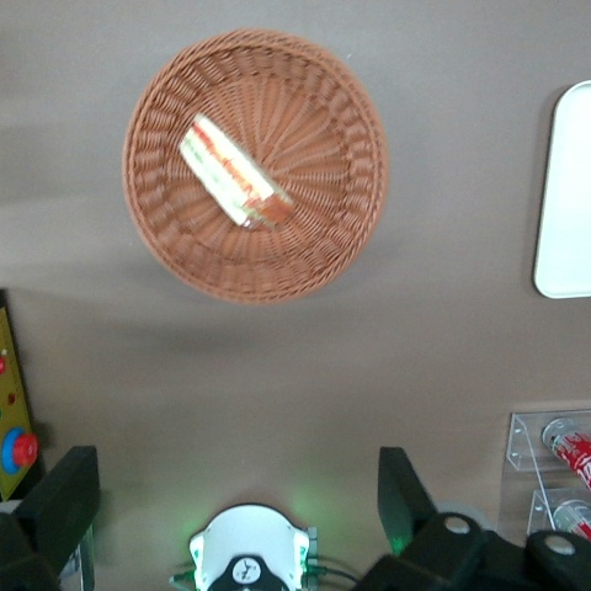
<question>Is the sandwich or the reddish-brown wicker basket located at (312, 265) longer in real life?</question>
<answer>reddish-brown wicker basket</answer>
<question>Please state how far the sandwich located at (237, 171) has to travel left/right, up/down and forward/back, in directions relative to the camera, to get to the reddish-brown wicker basket located at (312, 265). [inches] No need to be exact.</question>
<answer>right by 3, down by 3, forward by 4</answer>
